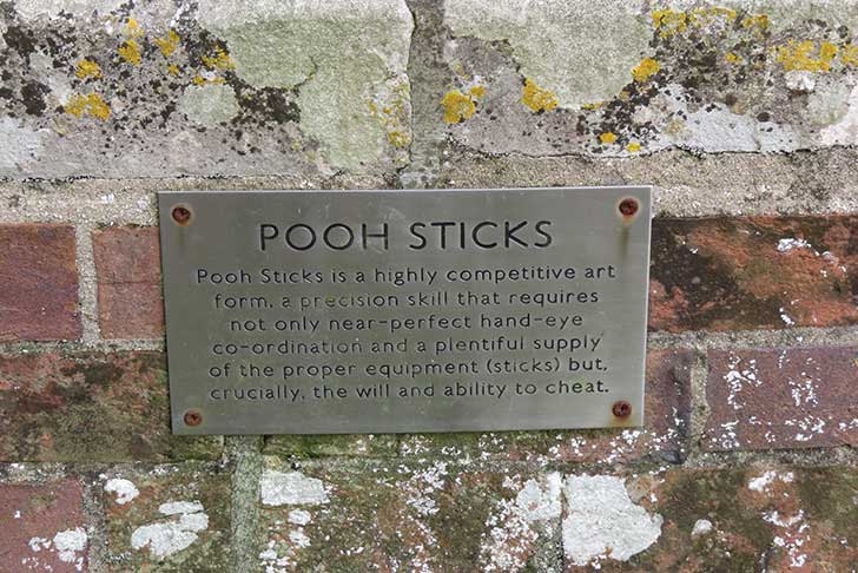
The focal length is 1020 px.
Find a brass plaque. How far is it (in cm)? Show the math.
Location: (403, 308)
Edges: (166, 311), (644, 304)
Size in the image = sqrt((644 - 166)^2 + (311 - 304)^2) = 478 px
Actual size: about 26.7 cm
Depth = focal length * actual size / size in the image = 1020 * 26.7 / 478 = 57.0 cm
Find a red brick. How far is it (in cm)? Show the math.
Location: (129, 282)
Edges: (123, 226), (134, 337)
Size in the image = sqrt((134 - 123)^2 + (337 - 226)^2) = 112 px
Actual size: about 6.2 cm
Depth = focal length * actual size / size in the image = 1020 * 6.2 / 112 = 56.5 cm
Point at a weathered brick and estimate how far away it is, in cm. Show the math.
Location: (588, 442)
Edges: (404, 454), (690, 407)
Size in the image = sqrt((690 - 404)^2 + (454 - 407)^2) = 290 px
Actual size: about 16.8 cm
Depth = focal length * actual size / size in the image = 1020 * 16.8 / 290 = 59.1 cm
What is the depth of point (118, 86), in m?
0.555
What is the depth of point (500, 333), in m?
0.575
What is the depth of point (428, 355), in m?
0.576
